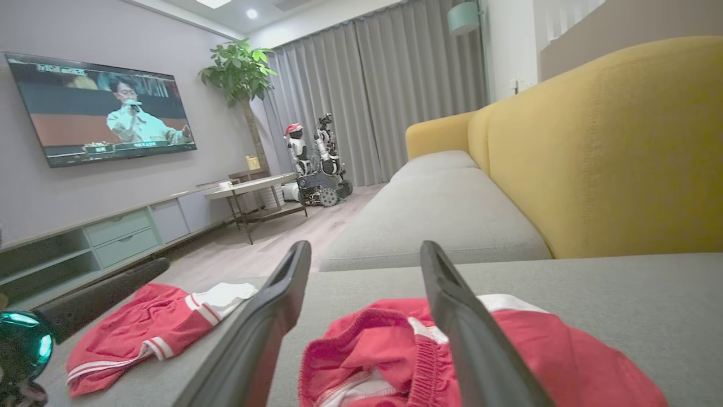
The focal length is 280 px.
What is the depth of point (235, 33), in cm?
354.5
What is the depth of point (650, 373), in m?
0.215
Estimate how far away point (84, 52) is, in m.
1.942
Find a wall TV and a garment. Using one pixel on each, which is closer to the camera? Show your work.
Wall TV: at (101, 107), depth ~ 200.0 cm
Garment: at (564, 362), depth ~ 17.6 cm
Compare the depths: 17.6 < 200.0
Closer to the camera: garment
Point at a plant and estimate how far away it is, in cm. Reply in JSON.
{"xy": [239, 67], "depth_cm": 306.5}
